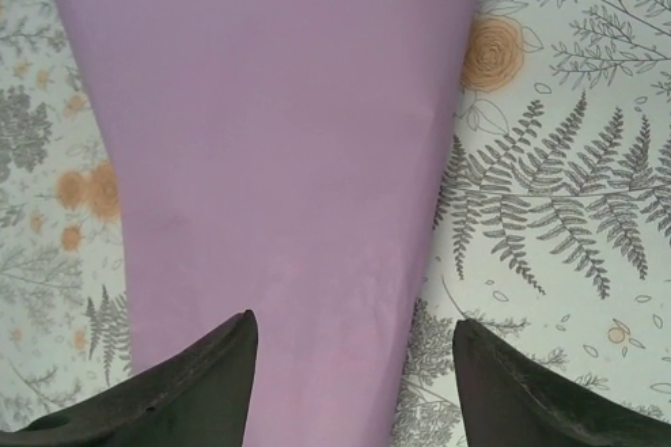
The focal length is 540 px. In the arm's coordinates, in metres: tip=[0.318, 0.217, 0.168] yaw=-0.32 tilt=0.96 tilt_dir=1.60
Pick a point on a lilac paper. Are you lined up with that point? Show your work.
Lilac paper: at (270, 75)
Going straight down, the gripper lands at: (482, 299)
Error right in the picture ≈ -0.107 m
Error up in the picture ≈ 0.123 m
Picture right, in the arm's axes = (cos(yaw), sin(yaw)) = (cos(-0.32), sin(-0.32)) = (0.949, -0.315)
Picture up, in the arm's axes = (-sin(yaw), cos(yaw)) = (0.315, 0.949)
Move = error right × picture right + error up × picture up = -0.107 × (0.949, -0.315) + 0.123 × (0.315, 0.949) = (-0.063, 0.150) m
New position = tip + move = (0.318, 0.217) + (-0.063, 0.150) = (0.255, 0.367) m
Length of the move = √((-0.063)² + 0.150²) = 0.163 m
Lined up (within 0.02 m)? 0.163 ≥ 0.02, so no
